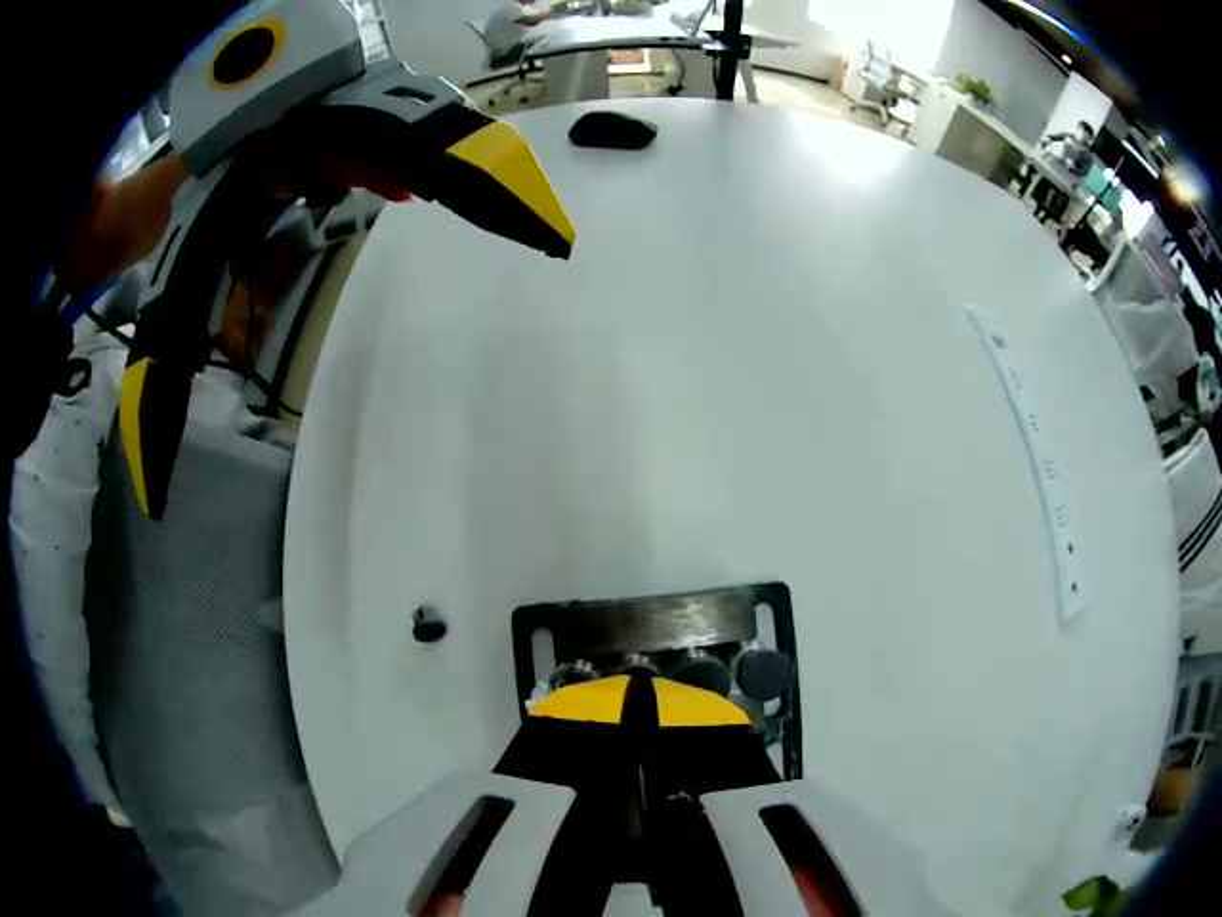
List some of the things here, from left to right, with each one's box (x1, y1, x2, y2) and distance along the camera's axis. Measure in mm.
white office desk: [284, 99, 1178, 915]; 231 mm
dark metal cylinder: [668, 650, 731, 695]; 124 mm
dark metal cylinder: [735, 646, 794, 701]; 121 mm

